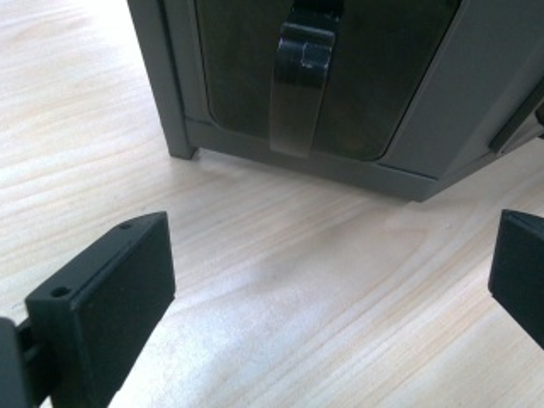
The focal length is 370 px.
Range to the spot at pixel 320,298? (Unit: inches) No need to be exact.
6 inches
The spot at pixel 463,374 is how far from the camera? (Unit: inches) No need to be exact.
6 inches
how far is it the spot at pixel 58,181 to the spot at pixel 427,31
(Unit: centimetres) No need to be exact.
17 centimetres
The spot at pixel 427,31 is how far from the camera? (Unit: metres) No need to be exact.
0.11 metres
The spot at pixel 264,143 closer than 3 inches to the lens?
No
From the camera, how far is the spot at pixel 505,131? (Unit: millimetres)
149 millimetres
